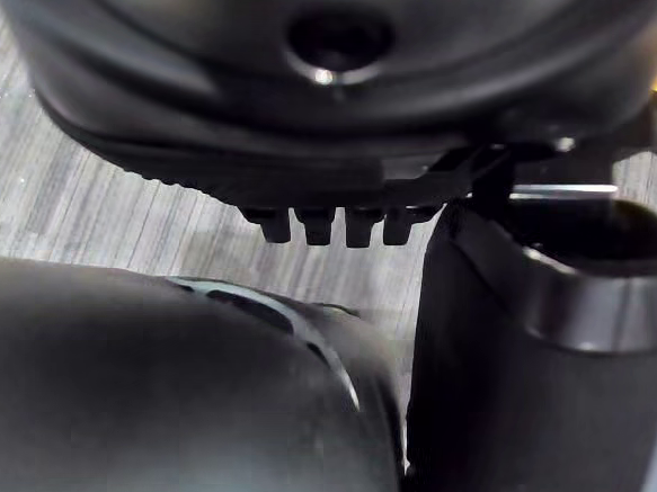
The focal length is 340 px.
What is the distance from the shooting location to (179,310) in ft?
0.225

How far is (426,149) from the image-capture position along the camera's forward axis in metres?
0.052

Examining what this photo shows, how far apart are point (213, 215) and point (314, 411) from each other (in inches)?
22.58

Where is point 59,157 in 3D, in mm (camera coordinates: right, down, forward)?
(-460, -151, 598)

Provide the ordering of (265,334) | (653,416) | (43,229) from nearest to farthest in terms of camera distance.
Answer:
(653,416)
(265,334)
(43,229)

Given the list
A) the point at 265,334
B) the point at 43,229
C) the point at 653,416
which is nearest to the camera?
the point at 653,416

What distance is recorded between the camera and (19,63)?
1.994 feet

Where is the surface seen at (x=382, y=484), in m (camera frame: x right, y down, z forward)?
(0.012, 0.052, 0.070)

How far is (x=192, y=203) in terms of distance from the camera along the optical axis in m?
0.601

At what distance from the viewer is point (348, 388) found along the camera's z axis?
0.283 ft

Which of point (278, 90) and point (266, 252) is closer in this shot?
point (278, 90)

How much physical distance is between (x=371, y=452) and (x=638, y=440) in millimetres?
49

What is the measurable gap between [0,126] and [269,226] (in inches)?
29.27

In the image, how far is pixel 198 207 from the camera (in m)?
0.601

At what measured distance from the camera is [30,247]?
23.21 inches

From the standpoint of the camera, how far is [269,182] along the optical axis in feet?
0.223

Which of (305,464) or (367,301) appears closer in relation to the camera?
(305,464)

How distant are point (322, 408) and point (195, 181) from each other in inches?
2.21

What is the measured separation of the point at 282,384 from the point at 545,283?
0.176ft

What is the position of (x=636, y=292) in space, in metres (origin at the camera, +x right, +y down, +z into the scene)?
(0.038, 0.006, 0.040)

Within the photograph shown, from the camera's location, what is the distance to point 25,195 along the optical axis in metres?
0.594

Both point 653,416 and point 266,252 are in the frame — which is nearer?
point 653,416
